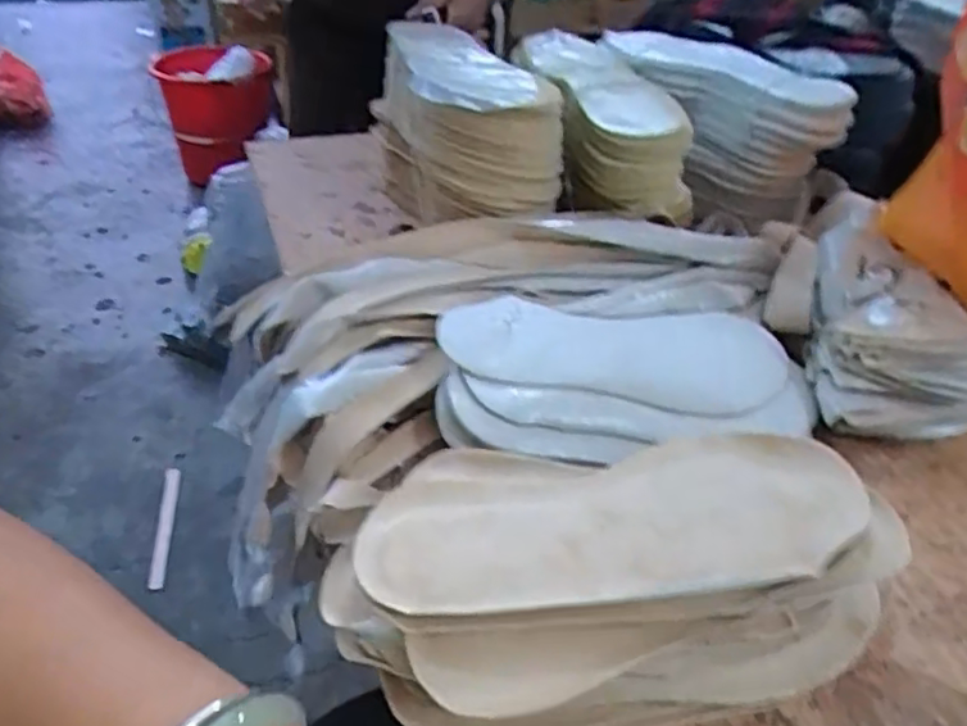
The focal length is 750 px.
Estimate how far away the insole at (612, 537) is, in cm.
35.3
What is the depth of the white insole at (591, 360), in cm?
48.8
